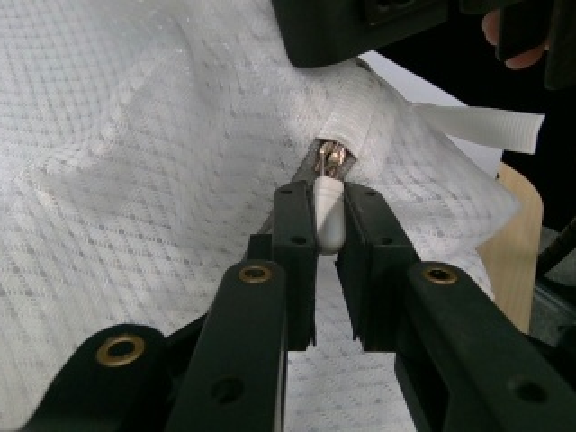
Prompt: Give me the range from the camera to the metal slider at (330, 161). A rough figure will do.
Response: 123 mm

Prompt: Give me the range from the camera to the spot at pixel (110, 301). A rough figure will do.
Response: 151 mm

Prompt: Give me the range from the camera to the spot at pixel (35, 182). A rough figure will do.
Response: 158 mm

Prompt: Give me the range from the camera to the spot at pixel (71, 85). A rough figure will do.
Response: 191 mm

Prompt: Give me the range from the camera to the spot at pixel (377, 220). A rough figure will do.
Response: 88 mm

